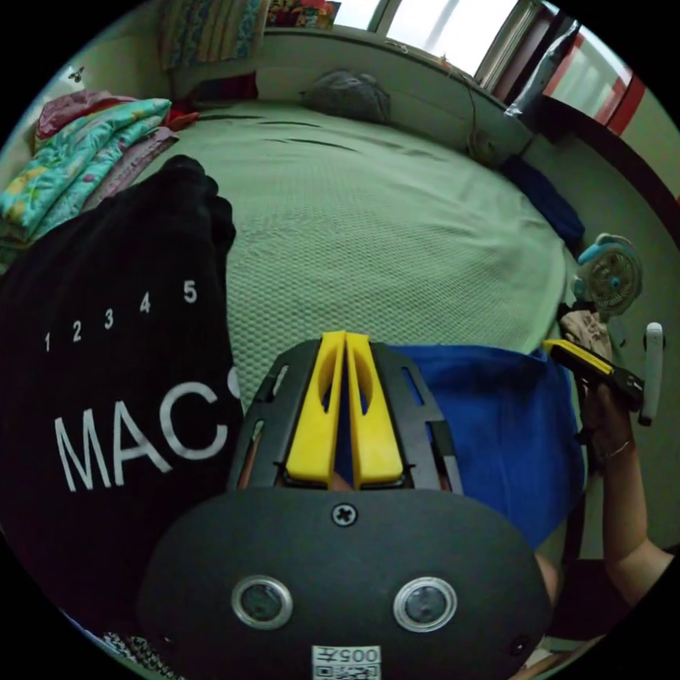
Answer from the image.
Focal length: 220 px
Query: how far away is pixel <202, 484> from the camera in this shot
(Unit: centimetres)
Result: 14.1 cm
Query: how far away is pixel <222, 371> from the camera in this shot
(Unit: centimetres)
Result: 17.5 cm
Query: how far away is pixel <539, 367> from the camera in this shot
(Unit: centimetres)
Result: 35.9 cm
